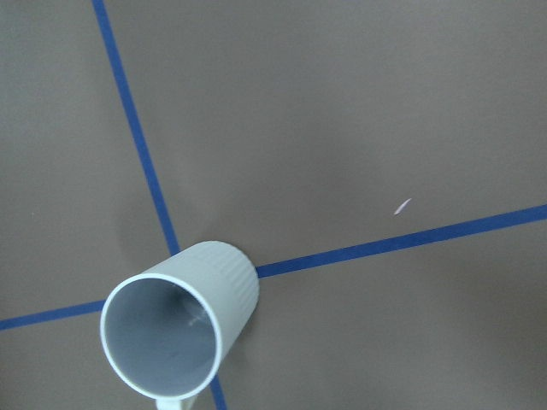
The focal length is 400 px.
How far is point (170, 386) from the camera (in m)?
0.257
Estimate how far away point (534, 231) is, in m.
0.273
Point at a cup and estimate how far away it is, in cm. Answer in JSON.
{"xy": [173, 318], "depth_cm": 30.9}
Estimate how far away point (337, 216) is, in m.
0.303
